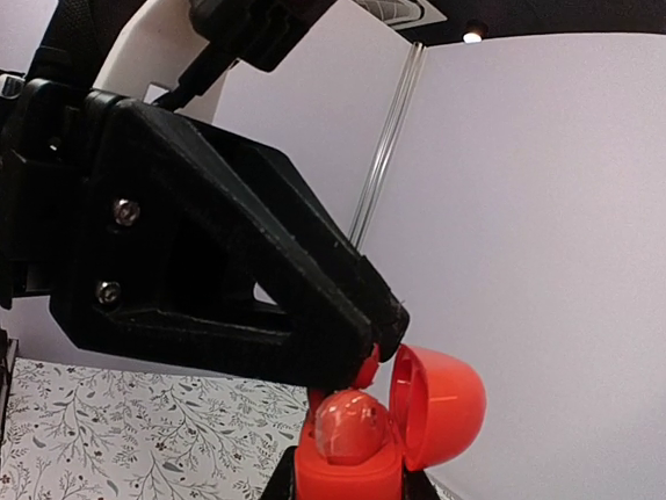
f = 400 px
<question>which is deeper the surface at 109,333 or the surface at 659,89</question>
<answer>the surface at 659,89</answer>
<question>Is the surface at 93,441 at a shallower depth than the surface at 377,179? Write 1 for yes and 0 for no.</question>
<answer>1</answer>
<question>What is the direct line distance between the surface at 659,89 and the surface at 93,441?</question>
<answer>1082 mm</answer>
